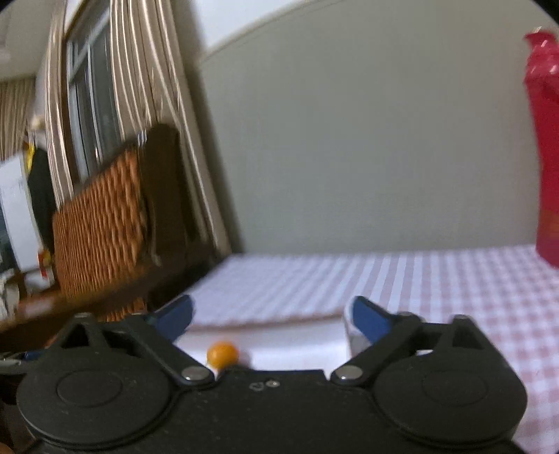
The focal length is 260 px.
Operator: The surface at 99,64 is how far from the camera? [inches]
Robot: 41.4 in.
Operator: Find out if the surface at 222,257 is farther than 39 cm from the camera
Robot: Yes.
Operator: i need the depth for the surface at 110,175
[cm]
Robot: 66.6 cm.
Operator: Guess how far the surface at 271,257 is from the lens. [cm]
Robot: 60.1 cm.
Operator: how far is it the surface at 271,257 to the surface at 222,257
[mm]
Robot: 153 mm.
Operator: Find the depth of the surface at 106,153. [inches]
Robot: 47.1 in.
